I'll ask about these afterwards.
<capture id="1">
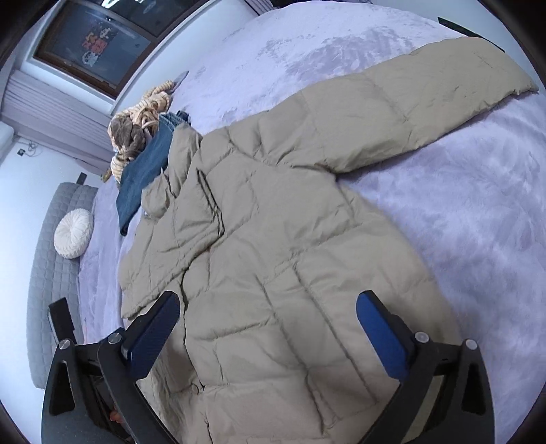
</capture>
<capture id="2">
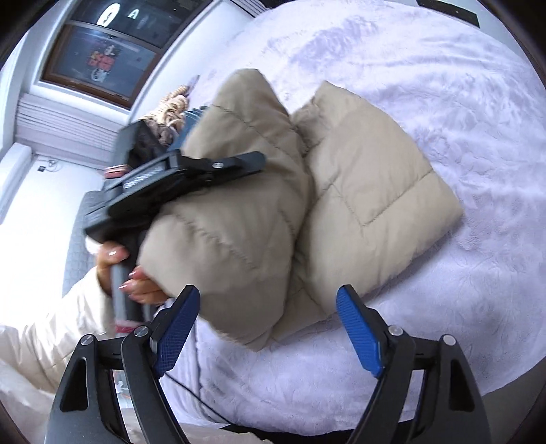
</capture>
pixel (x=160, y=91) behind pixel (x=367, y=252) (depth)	1.279 meters.
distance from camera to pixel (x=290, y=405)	0.205 meters.
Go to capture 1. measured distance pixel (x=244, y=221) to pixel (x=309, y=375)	0.179 meters.
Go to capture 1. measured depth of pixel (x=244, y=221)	0.246 meters.
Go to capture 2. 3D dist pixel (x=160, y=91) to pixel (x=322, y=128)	2.018 meters.
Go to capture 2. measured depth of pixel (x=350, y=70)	0.275 meters.
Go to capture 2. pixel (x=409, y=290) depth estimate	0.161 meters.
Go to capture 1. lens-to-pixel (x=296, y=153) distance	0.220 meters.
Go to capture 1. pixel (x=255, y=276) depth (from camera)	0.206 meters.
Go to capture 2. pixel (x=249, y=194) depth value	0.162 meters.
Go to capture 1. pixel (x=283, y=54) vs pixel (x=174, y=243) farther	Pixel (x=283, y=54).
